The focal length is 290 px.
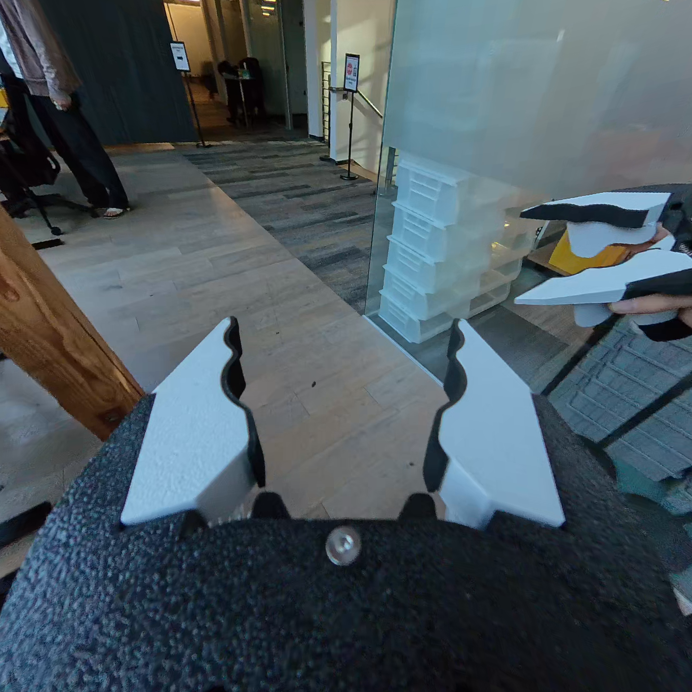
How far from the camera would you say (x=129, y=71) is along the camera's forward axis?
4.161 metres

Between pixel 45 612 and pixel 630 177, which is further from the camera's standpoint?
pixel 630 177

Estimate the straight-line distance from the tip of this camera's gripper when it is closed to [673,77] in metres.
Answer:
0.908

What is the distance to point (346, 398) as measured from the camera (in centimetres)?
139.9

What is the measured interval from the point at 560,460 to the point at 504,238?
1.709 meters

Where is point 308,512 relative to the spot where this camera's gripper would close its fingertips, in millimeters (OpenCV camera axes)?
(-134, 613, 893)

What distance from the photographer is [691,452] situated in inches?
40.80

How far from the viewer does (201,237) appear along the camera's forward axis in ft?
8.290

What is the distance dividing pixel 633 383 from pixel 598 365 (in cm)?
13.9

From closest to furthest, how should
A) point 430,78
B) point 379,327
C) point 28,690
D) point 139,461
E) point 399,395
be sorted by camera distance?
point 28,690 < point 139,461 < point 430,78 < point 399,395 < point 379,327

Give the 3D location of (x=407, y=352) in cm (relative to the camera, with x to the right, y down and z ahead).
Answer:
(34.5, 3.7, 163.0)

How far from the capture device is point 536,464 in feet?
0.222

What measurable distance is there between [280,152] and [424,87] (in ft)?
15.472

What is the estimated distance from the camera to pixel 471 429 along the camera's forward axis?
0.076 meters

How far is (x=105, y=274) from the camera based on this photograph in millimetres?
2066

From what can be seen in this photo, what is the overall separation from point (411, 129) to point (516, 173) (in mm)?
456

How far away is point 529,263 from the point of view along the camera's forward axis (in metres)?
2.384

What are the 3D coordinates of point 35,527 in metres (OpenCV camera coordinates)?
(-1.036, 0.603, 0.967)

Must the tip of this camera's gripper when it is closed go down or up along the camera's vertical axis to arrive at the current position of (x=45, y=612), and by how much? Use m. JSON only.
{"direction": "down", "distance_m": 0.056}

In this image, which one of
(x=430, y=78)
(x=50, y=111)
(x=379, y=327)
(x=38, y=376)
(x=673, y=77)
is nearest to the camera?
(x=673, y=77)

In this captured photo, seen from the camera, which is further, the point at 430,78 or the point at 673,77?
the point at 430,78

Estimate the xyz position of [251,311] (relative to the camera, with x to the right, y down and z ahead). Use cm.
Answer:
(-59.5, -21.5, 183.4)

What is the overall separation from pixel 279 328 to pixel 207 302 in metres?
0.557

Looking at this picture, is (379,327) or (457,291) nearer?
(457,291)

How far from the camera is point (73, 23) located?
371.8 cm

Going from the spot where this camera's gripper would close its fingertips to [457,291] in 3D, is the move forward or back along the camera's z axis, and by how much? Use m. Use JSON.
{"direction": "forward", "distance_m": 1.415}

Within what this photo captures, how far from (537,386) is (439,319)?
23.82 inches
